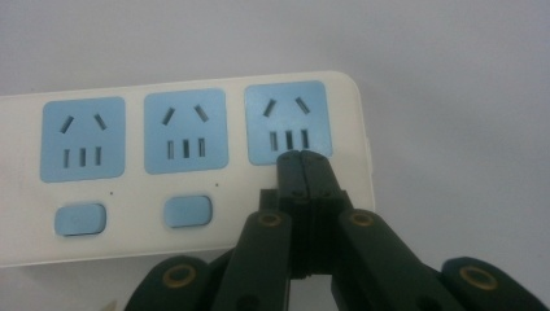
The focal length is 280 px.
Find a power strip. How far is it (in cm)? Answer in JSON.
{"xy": [138, 163], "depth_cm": 11.2}
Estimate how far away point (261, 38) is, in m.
0.154
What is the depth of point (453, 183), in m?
0.142
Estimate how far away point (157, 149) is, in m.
0.113
